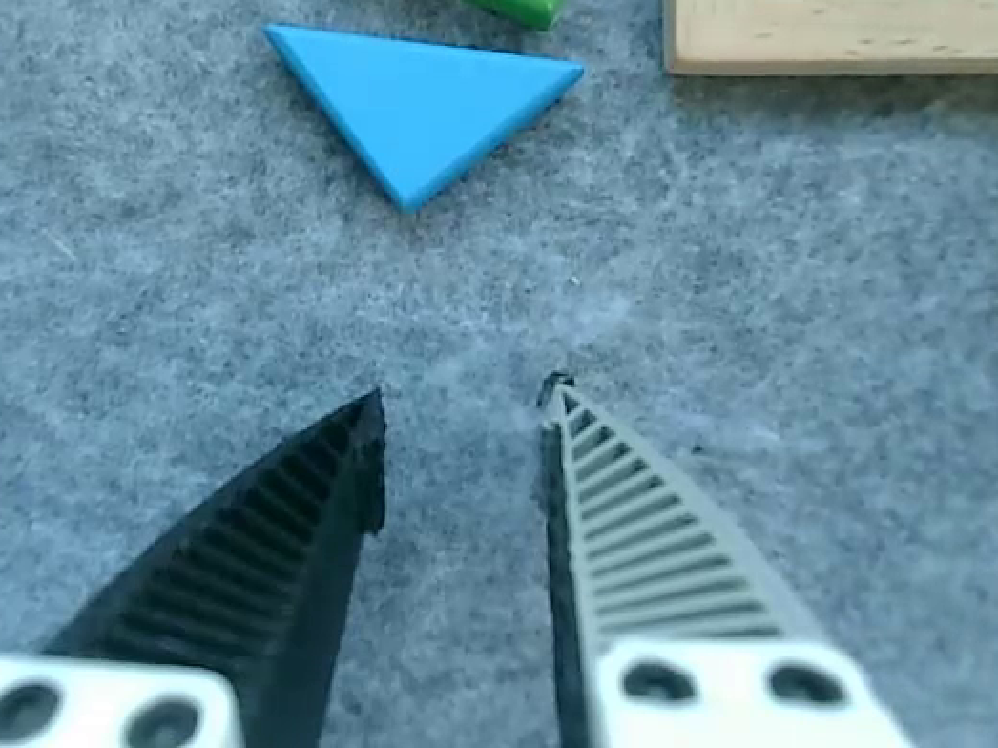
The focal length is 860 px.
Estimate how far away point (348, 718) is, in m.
0.123
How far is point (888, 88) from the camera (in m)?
0.130
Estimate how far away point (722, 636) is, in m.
0.078
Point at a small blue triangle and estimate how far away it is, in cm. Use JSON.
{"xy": [422, 109], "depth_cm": 12.2}
